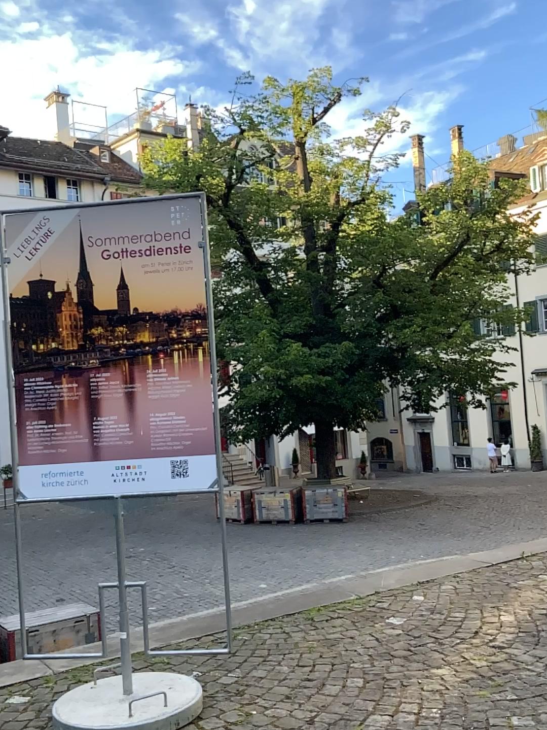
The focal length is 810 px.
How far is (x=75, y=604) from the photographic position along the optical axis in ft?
16.3

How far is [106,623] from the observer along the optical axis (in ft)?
15.2

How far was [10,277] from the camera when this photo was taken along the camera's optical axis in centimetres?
363

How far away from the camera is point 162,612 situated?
472 cm

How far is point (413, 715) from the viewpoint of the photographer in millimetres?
3309

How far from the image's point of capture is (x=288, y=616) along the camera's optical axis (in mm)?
4775

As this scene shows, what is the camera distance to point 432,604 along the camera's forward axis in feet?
15.9

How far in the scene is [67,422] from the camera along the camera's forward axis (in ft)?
12.0

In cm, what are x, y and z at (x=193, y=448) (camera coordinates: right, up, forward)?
(-35, -37, 358)

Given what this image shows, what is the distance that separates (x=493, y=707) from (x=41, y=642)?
7.99ft

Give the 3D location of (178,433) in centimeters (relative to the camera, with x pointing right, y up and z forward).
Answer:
(-42, -30, 361)

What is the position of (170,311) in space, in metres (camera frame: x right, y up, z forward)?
(-0.45, 0.24, 3.62)

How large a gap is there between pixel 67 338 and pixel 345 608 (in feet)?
7.82

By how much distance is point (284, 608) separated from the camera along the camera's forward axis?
4.82 m

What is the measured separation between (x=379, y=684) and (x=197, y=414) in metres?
1.47
